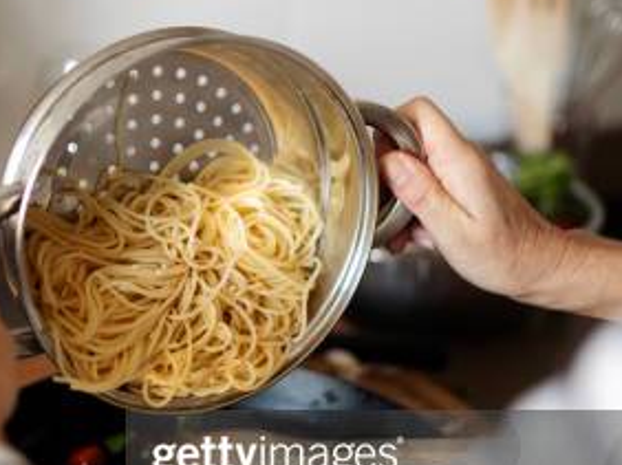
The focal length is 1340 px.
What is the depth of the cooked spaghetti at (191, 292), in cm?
79.4
